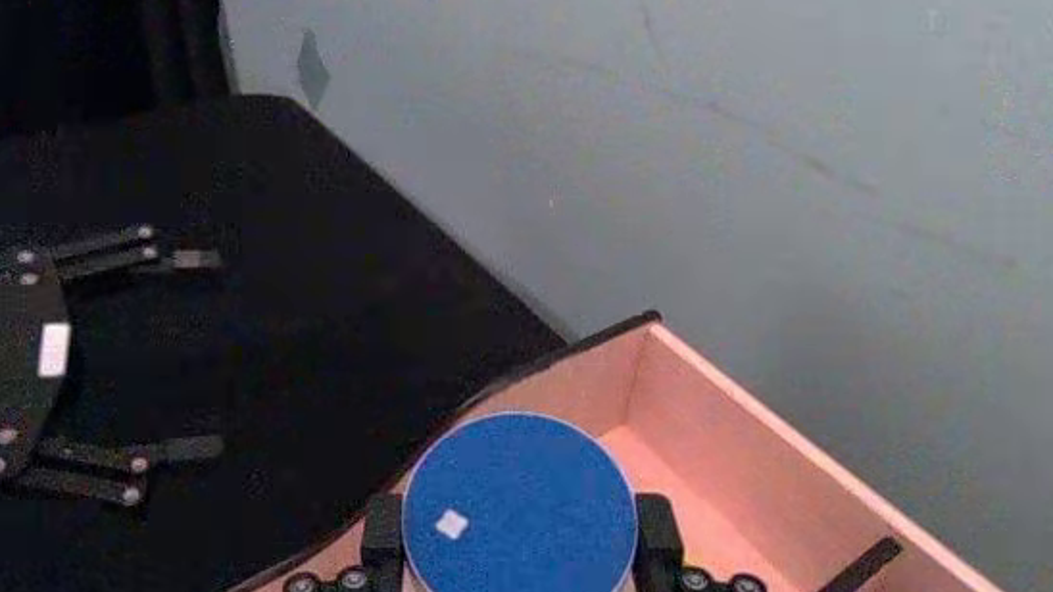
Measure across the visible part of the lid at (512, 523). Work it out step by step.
Actual span ~ 4.7 cm
Edges: (402, 523), (636, 523)
Span in pixels = 636 - 402 = 234 px
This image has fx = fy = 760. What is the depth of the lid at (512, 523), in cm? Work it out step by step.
Depth = focal length * actual span / span in pixels = 760 * 4.7 / 234 = 15.3 cm
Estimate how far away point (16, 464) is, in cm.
23.7
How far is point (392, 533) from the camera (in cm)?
14.8
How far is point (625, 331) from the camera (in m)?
0.278
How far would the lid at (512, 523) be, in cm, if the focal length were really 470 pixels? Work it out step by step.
Depth = focal length * actual span / span in pixels = 470 * 4.7 / 234 = 9.4 cm
